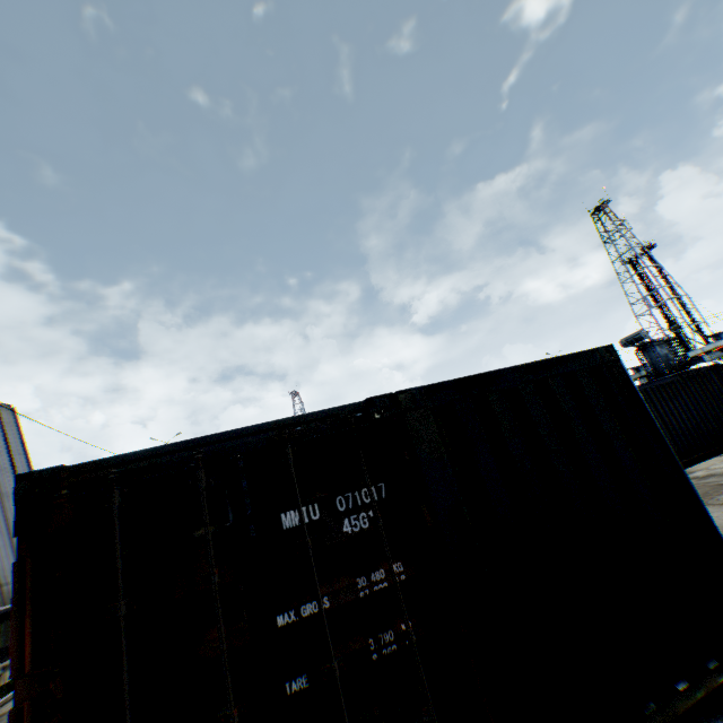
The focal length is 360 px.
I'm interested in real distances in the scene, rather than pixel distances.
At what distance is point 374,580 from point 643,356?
32.3 m

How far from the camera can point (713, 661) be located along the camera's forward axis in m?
2.85

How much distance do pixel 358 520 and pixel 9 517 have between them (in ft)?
65.7

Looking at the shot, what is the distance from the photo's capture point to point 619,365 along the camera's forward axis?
12.5ft

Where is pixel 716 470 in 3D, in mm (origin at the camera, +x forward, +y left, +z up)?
(10445, -10266, -3150)

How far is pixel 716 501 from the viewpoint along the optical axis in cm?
778

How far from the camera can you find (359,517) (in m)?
2.69

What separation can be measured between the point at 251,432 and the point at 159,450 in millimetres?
628

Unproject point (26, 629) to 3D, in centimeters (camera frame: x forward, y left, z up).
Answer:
(200, 185, -148)

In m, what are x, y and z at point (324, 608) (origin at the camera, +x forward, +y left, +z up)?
(2.42, 0.25, -1.65)

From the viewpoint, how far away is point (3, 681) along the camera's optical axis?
36.5 feet

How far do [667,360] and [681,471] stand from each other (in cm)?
3032

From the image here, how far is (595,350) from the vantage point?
151 inches

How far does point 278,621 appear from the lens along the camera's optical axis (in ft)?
7.64

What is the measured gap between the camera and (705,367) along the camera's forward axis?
14180 mm

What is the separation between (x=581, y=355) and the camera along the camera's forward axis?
12.4 feet
